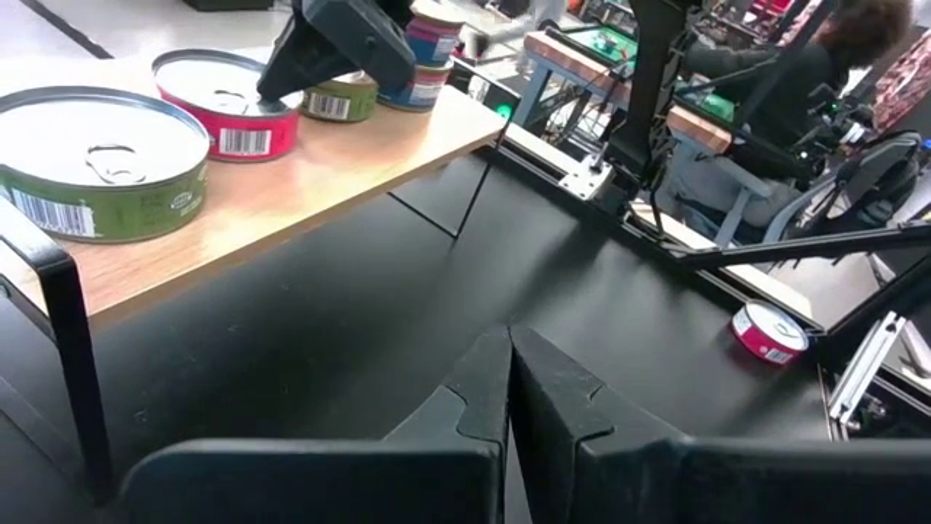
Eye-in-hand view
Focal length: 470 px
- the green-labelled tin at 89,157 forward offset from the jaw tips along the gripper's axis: 10.6cm
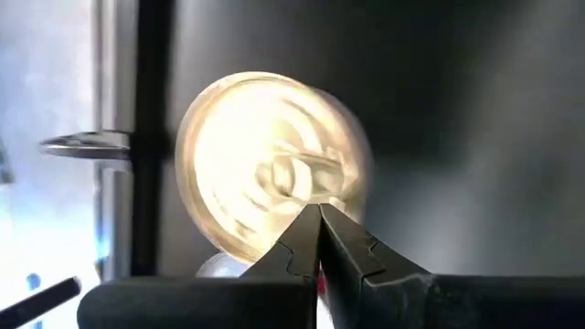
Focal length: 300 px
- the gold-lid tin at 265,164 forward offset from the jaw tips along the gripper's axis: 1.5cm
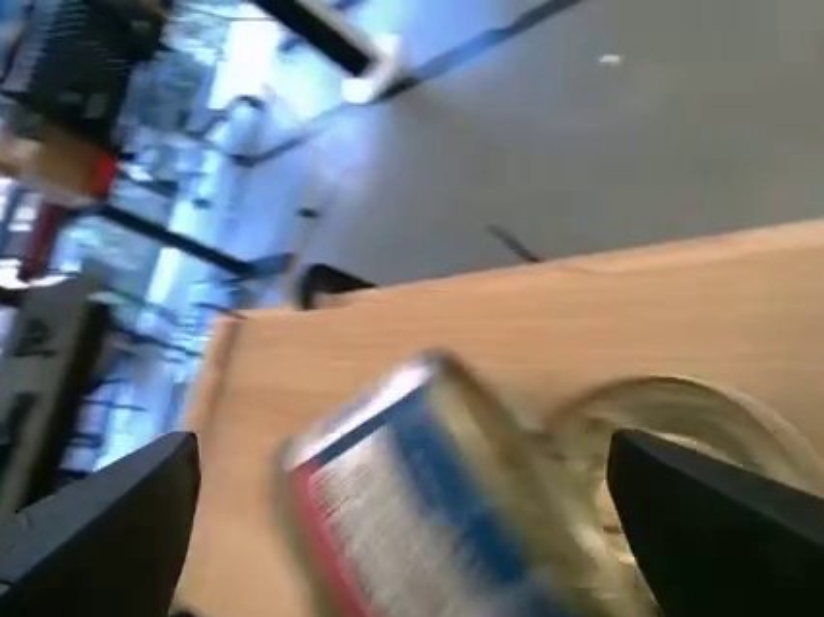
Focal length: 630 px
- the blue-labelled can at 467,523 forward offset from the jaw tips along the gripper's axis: 2.6cm
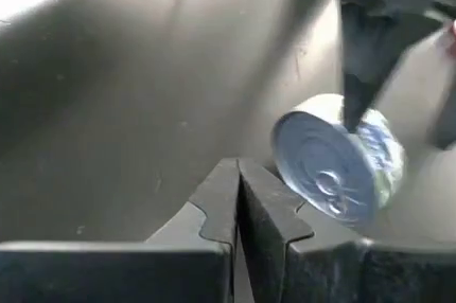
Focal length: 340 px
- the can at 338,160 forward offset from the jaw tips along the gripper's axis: 8.7cm
